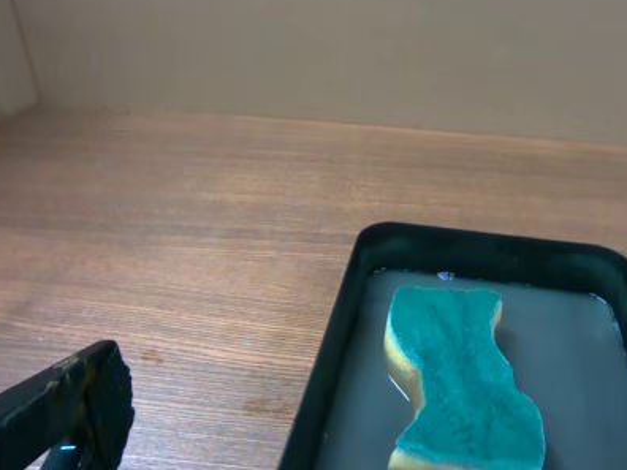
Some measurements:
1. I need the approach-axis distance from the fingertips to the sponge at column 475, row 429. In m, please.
approx. 0.092 m
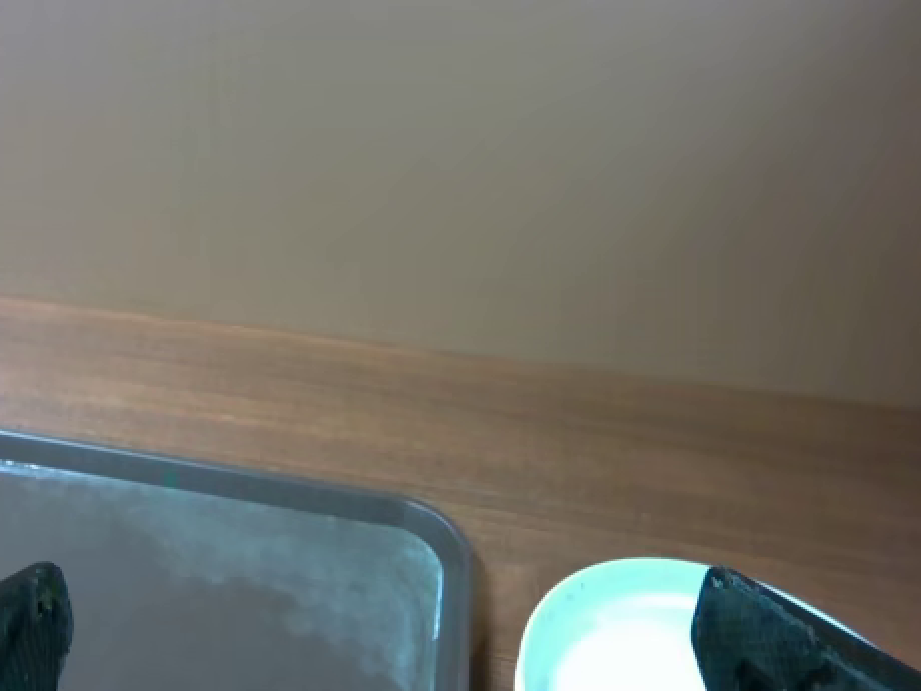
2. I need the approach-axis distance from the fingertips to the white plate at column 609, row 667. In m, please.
approx. 0.145 m
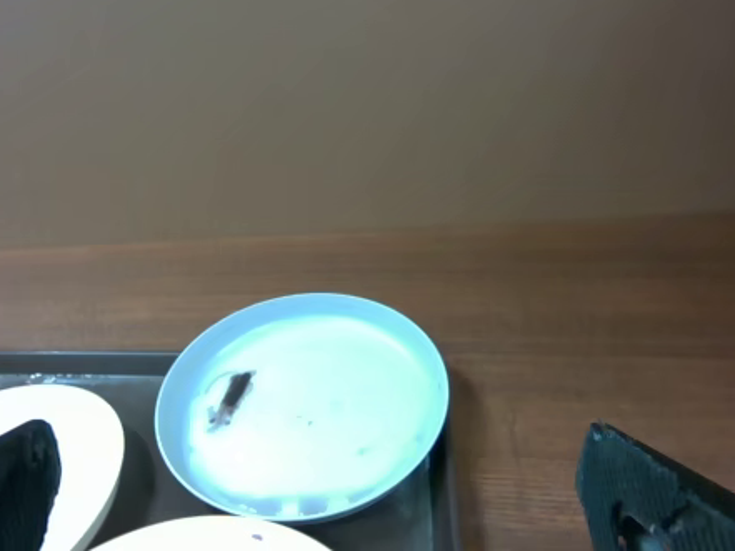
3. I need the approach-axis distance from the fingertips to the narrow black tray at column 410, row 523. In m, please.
approx. 0.125 m
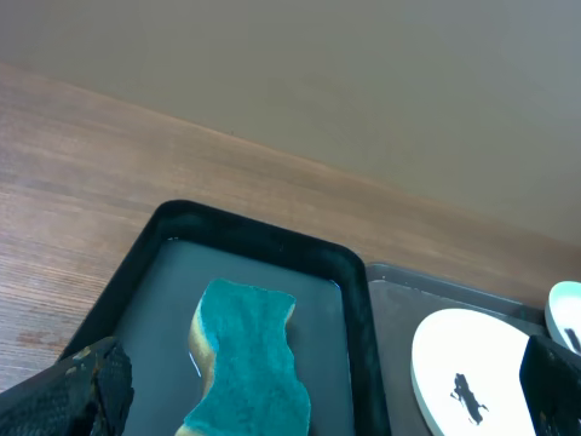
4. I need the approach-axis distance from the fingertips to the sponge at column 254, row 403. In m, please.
approx. 0.080 m
